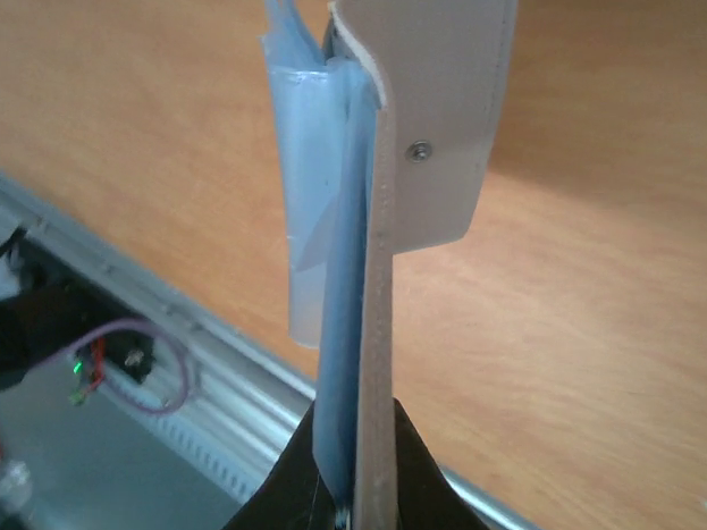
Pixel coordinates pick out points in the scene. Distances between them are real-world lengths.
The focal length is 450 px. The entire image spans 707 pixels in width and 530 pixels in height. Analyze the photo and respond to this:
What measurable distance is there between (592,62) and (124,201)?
33.4 cm

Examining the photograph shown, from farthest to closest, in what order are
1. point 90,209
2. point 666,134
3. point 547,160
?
point 90,209, point 547,160, point 666,134

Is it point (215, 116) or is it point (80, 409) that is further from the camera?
point (80, 409)

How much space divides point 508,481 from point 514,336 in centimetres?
9.5

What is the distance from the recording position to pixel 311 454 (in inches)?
2.61

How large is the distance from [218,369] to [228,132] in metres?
0.19

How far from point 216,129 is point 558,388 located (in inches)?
9.97

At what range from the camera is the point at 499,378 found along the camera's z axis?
243mm

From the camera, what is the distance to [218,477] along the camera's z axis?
1.320ft

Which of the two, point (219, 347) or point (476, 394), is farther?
point (219, 347)

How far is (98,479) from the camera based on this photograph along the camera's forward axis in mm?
535

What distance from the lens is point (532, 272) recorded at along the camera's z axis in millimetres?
217

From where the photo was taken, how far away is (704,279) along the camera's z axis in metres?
0.18

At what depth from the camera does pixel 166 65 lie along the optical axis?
0.29 m

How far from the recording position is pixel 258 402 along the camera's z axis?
349 mm

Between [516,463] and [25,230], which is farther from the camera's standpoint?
[25,230]

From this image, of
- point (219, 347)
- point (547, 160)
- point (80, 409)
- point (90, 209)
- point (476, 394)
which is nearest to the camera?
point (547, 160)

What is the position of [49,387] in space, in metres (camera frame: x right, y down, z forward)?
(-0.361, 0.146, 0.524)

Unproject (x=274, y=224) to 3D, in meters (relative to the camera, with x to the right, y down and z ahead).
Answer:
(-0.051, -0.026, 0.287)

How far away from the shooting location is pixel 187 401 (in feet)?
1.28

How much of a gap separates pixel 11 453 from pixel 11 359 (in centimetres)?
43.8

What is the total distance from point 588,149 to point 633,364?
0.10 meters

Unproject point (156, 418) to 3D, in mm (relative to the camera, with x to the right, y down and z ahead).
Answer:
(-190, 147, 425)
